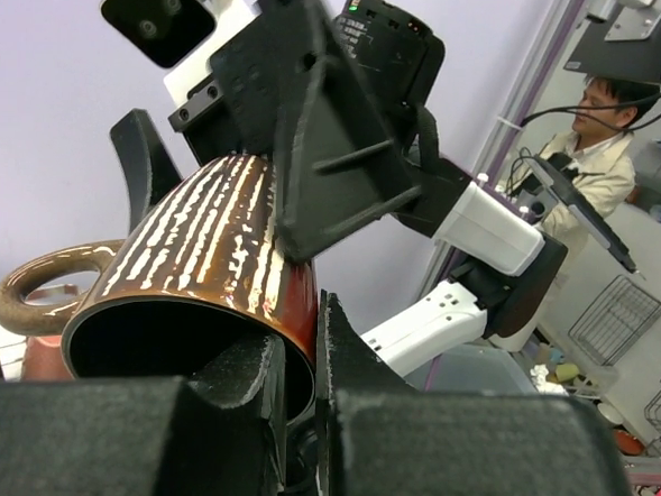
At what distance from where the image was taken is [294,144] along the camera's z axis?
146 millimetres

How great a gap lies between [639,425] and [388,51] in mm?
2521

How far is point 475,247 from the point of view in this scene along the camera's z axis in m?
0.40

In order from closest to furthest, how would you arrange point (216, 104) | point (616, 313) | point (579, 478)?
point (579, 478)
point (216, 104)
point (616, 313)

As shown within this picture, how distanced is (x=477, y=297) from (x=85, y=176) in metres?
0.53

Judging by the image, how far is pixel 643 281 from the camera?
82.18 inches

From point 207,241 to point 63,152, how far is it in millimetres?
574

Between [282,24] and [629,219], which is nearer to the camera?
[282,24]

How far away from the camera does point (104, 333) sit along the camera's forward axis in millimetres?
123

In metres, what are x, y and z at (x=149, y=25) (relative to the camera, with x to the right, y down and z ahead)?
(-0.085, -0.105, 0.205)

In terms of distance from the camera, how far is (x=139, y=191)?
183 millimetres

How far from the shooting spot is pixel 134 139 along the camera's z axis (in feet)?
0.65

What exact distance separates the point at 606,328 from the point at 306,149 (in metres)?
2.58

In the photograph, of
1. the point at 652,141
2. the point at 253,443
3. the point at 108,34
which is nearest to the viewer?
the point at 253,443

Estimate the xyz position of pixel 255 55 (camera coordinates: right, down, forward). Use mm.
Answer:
(-30, -77, 175)

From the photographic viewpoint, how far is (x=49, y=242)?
2.040ft

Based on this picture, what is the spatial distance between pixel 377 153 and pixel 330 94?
0.03m

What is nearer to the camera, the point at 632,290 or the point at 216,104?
the point at 216,104

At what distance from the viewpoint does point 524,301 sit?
0.47m

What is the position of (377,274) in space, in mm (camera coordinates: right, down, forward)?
(81, 46, 759)

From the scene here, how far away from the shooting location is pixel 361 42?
0.24 metres

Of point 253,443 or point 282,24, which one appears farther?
point 282,24

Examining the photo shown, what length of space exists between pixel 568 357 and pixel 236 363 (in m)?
2.72
